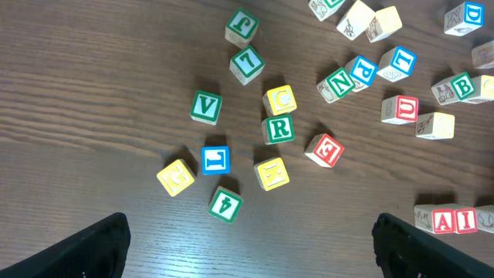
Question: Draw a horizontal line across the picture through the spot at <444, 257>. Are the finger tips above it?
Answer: Yes.

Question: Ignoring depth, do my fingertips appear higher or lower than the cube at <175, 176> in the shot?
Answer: Lower.

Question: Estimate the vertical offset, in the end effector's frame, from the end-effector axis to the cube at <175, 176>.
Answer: Down 83 millimetres.

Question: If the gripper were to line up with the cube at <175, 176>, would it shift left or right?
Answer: Left.

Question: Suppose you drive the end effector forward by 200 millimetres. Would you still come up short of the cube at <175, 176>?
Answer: No.

